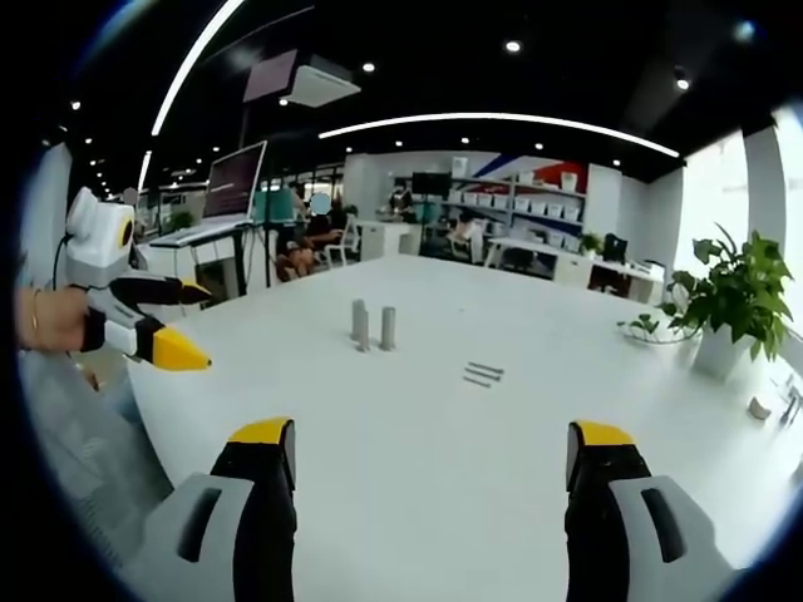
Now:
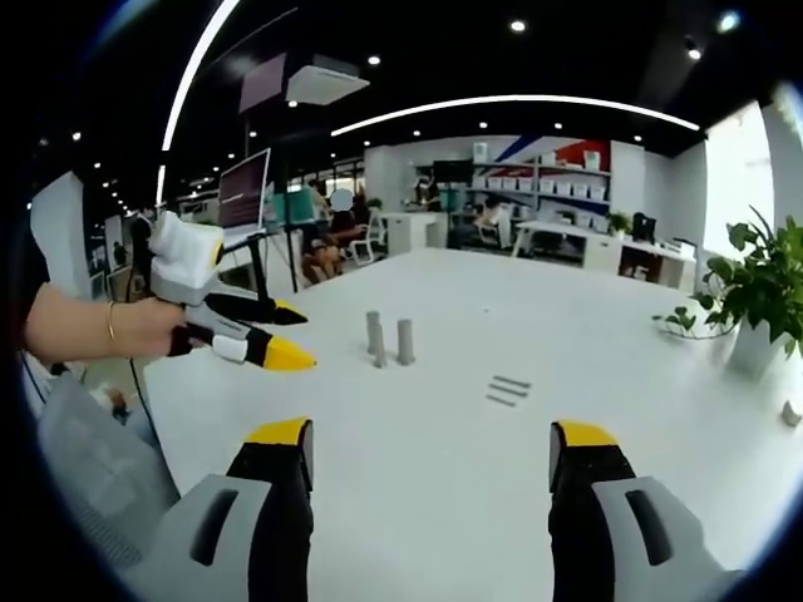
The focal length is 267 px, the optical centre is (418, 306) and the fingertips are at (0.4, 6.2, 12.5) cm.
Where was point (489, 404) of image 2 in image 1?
[465, 385]
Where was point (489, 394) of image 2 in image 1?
[465, 376]
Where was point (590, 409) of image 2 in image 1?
[560, 394]
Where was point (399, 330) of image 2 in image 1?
[383, 317]
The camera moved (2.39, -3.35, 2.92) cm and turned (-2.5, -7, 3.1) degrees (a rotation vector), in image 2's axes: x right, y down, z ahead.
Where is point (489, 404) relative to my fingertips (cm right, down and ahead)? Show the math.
In image 1: (465, 385)
Lens distortion: too large to triangulate
Depth ≈ 29.5 cm
Right of the camera ≈ 8.5 cm
Down from the camera ≈ 11.6 cm
From the fingertips = (right, down, depth) - fingertips = (8.5, 11.6, 29.5) - (0.4, 6.2, 12.5) = (8.1, 5.4, 17.0) cm
Between the fingers? no
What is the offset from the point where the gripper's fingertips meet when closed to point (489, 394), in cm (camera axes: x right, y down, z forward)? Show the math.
In image 1: (465, 376)
Lens distortion: too large to triangulate
Depth ≈ 31.1 cm
Right of the camera ≈ 8.9 cm
Down from the camera ≈ 10.9 cm
From the fingertips = (right, down, depth) - fingertips = (8.9, 10.9, 31.1) - (0.4, 6.2, 12.5) = (8.5, 4.7, 18.6) cm
Between the fingers? no
